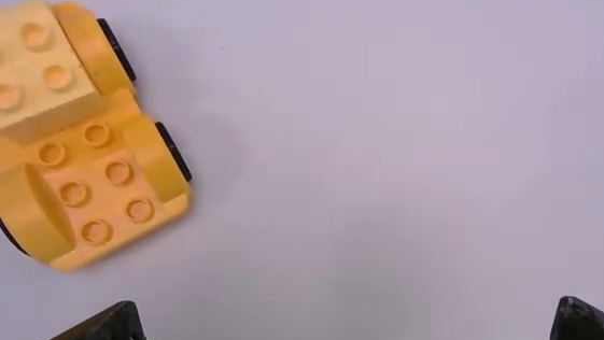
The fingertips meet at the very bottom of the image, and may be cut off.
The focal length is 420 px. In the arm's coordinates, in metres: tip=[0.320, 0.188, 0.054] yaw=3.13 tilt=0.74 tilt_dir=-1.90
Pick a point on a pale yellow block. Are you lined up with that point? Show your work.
Pale yellow block: pixel (48, 94)
Going straight down, the gripper lands at: (290, 299)
Gap right in the image ≈ -0.087 m
Gap up in the image ≈ 0.069 m
Image right, in the arm's axes = (cos(yaw), sin(yaw)) = (cos(3.13), sin(3.13)) = (-1.000, 0.012)
Image up, in the arm's axes = (-sin(yaw), cos(yaw)) = (-0.012, -1.000)
Move = gap right × image right + gap up × image up = -0.087 × (-1.000, 0.012) + 0.069 × (-0.012, -1.000) = (0.086, -0.070) m
Goal = tip + move = (0.320, 0.188) + (0.086, -0.070) = (0.406, 0.118) m
Distance to move = √(0.086² + (-0.070)²) = 0.111 m
Lined up (within 0.02 m)? 0.111 ≥ 0.02, so no
